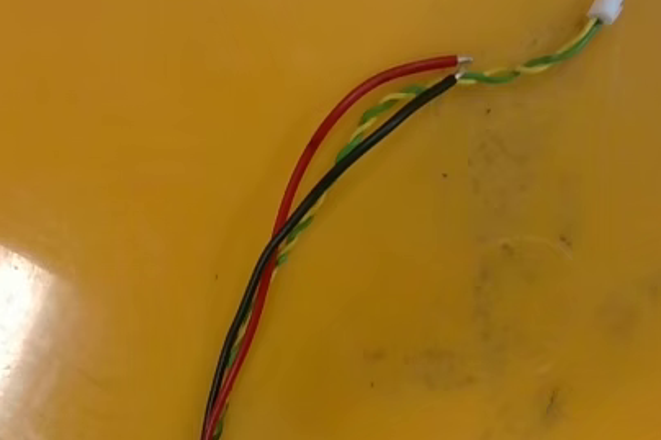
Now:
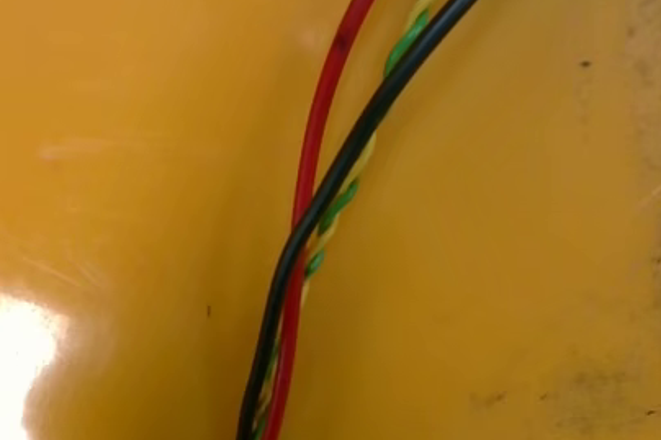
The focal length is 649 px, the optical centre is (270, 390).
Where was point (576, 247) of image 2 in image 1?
[431, 275]
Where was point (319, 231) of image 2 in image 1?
[287, 241]
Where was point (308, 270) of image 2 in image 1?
[277, 262]
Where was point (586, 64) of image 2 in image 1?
[445, 175]
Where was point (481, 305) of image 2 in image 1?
[374, 299]
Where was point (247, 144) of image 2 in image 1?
[254, 186]
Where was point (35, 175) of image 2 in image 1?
[131, 183]
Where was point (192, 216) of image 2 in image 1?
[216, 221]
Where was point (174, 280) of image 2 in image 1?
[199, 255]
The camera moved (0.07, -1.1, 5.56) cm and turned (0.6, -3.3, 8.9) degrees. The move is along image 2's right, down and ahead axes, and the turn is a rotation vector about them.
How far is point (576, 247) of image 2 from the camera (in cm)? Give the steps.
Same point in image 1: (431, 275)
Lens distortion: small
Without the rotation = (431, 275) rotated by (-0.6, 3.3, -8.9) degrees = (451, 254)
Shift in x = 451 - 576 = -125 px
Pixels from centre = 451 - 270 = 181 px
Depth = (focal length × move right - pixels from centre × move ahead) / shift = (649 × 0.07 - 181 × 5.56) / (-125) = (45.43 - 1006.36) / (-125) = -960.93 / (-125) = 7.7 cm
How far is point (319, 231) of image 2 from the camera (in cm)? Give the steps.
Same point in image 1: (287, 241)
Lens distortion: small
Without the rotation = (287, 241) rotated by (-0.6, 3.3, -8.9) degrees = (302, 244)
Shift in x = 302 - 319 = -17 px
Pixels from centre = 302 - 270 = 32 px
Depth = (focal length × move right - pixels from centre × move ahead) / shift = (649 × 0.07 - 32 × 5.56) / (-17) = (45.43 - 177.92) / (-17) = -132.49 / (-17) = 7.8 cm
